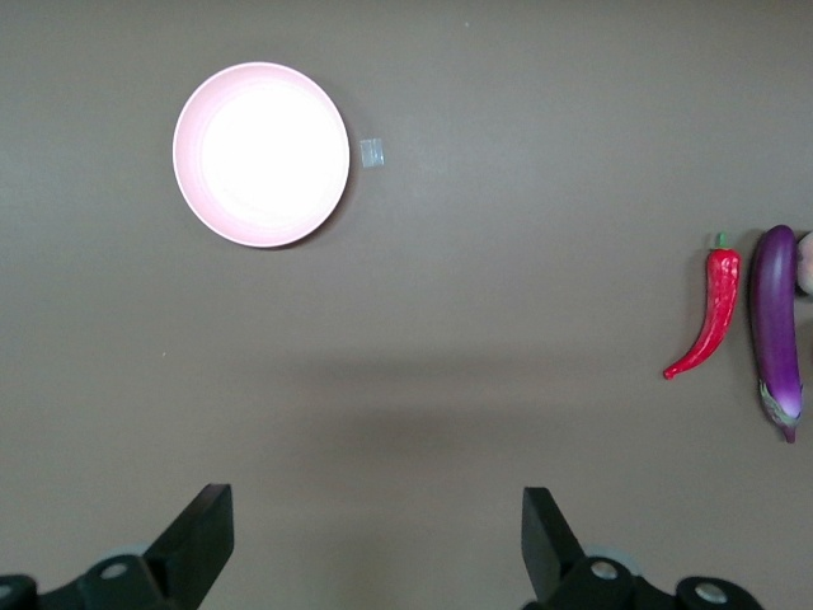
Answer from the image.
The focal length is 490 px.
If this photo were flipped left-to-right, on which side would the eggplant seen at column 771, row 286 appear, left or right? Return JSON.
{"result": "left"}
To slide the eggplant toward the centre of the photo, which side of it should I push, left or right? Return JSON.
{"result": "right"}
Pushing the pink plate seen at column 261, row 151 leftward: does that bring it nearer the image centre? Return JSON.
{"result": "no"}
Which side should I shove the pink plate seen at column 261, row 151 from, left or right, so it slides out of the frame across the more distant side edge? Return JSON.
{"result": "left"}
